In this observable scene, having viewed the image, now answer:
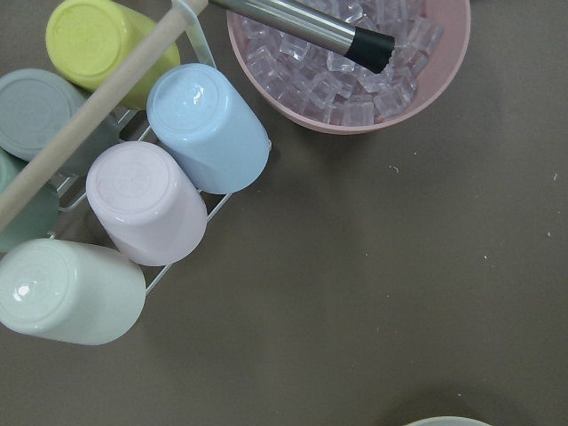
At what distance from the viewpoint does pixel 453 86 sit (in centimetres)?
43.0

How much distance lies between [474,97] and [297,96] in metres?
0.193

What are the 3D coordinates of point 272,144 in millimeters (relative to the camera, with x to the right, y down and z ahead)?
(-12, -73, 420)

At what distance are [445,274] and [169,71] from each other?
31.5 centimetres

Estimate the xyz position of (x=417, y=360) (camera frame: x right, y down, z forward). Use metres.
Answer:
(0.130, 0.142, 0.403)

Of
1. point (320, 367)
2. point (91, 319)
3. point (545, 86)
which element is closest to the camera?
point (91, 319)

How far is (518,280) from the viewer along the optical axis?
41.3 centimetres

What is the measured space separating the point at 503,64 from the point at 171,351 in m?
0.448

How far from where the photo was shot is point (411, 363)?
0.402 m

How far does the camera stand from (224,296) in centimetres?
40.4

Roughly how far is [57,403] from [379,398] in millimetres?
308

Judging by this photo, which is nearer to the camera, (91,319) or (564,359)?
(91,319)

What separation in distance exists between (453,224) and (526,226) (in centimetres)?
7.6

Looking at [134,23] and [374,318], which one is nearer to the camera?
[134,23]

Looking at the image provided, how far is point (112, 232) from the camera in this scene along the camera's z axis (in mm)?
268

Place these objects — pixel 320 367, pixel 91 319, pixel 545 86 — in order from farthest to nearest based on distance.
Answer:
pixel 545 86
pixel 320 367
pixel 91 319

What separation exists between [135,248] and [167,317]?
14.1 cm

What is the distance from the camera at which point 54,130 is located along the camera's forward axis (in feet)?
0.856

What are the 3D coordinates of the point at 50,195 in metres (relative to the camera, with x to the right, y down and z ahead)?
(-0.184, -0.016, 0.324)

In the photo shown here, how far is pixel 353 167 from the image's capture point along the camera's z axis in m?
0.420

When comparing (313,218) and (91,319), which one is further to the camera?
(313,218)

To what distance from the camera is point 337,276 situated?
0.409m

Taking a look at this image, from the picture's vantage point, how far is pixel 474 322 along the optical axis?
16.05 inches
